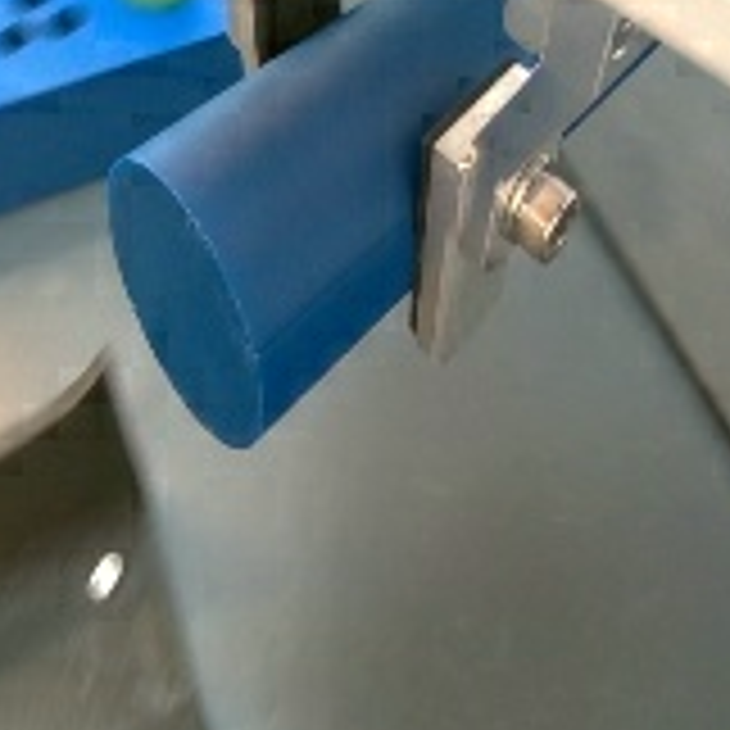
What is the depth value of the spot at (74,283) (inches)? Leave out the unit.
13.7
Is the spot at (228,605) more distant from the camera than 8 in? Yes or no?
Yes
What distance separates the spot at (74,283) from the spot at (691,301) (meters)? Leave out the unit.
0.300
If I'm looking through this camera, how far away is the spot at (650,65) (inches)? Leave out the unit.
14.4
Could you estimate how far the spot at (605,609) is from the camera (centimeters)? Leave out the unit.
29.1
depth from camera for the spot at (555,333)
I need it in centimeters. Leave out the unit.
35.1
